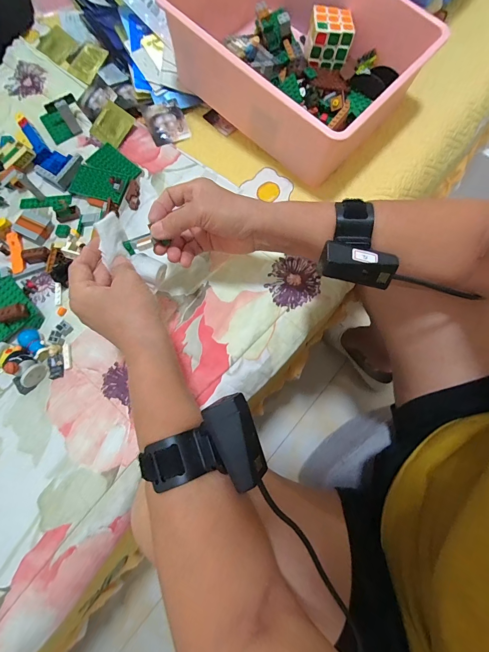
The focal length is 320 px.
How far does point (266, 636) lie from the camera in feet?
0.699

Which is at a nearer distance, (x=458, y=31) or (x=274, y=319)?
(x=274, y=319)

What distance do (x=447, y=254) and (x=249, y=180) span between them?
0.935 feet

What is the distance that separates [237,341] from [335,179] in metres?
0.282

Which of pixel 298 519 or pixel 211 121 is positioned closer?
pixel 298 519

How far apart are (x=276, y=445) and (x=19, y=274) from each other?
62.8 centimetres

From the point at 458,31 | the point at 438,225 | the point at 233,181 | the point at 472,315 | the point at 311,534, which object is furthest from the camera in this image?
the point at 458,31

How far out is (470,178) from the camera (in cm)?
81.2

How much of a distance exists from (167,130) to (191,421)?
454 millimetres

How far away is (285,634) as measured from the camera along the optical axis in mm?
215

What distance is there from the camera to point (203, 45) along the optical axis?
0.399 m

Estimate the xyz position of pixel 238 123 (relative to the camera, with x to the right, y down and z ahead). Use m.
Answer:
(-0.008, -0.297, 0.472)

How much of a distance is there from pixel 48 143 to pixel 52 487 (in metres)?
0.511

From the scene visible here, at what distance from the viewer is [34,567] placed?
337 millimetres

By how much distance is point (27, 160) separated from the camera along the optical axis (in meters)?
0.487

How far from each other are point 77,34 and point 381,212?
0.644 meters

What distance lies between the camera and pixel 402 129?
0.497m

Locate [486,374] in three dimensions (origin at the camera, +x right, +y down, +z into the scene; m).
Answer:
(0.287, 0.057, 0.380)

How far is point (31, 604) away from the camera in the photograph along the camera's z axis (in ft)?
1.094

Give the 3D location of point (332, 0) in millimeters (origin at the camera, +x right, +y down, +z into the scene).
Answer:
(126, -467, 461)

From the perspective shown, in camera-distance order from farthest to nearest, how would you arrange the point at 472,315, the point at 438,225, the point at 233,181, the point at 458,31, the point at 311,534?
1. the point at 458,31
2. the point at 233,181
3. the point at 472,315
4. the point at 311,534
5. the point at 438,225

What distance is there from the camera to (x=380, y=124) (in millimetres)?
493

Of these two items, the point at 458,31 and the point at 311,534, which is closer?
the point at 311,534
